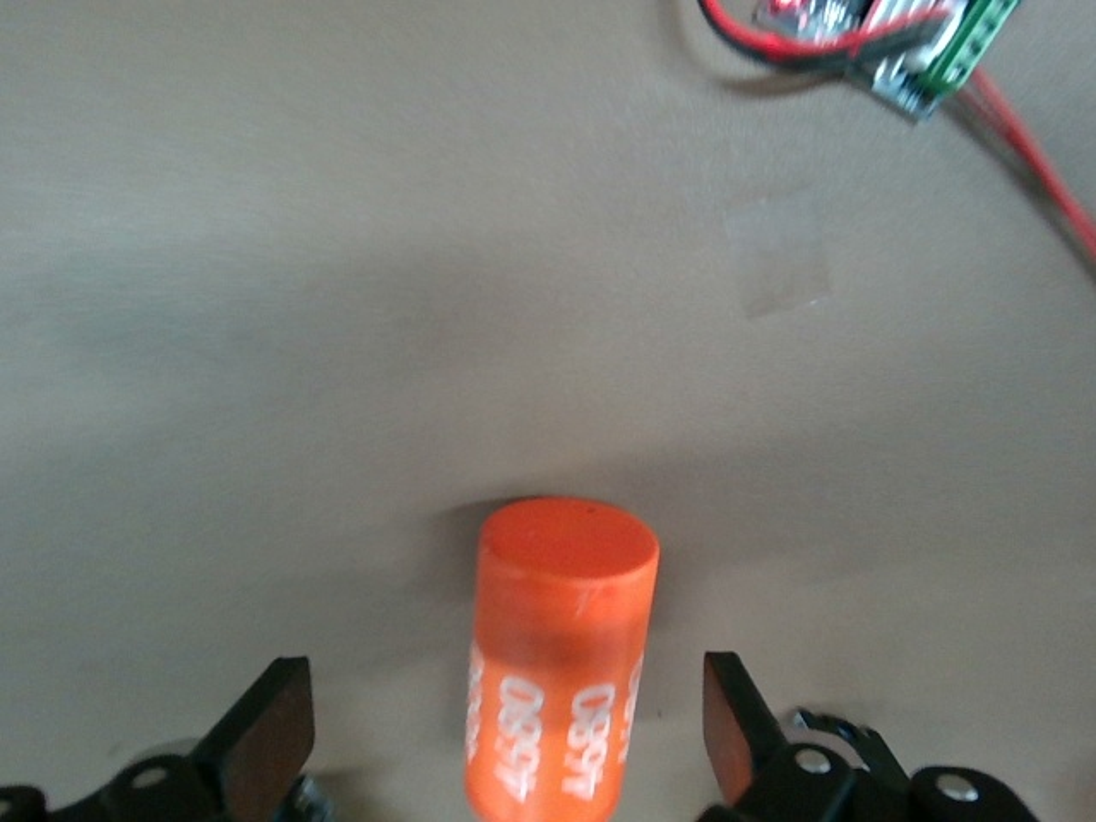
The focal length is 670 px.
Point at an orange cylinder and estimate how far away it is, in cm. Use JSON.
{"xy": [565, 574], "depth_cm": 15.6}
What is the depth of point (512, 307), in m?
0.173
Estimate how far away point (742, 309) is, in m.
0.176
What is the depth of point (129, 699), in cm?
20.5
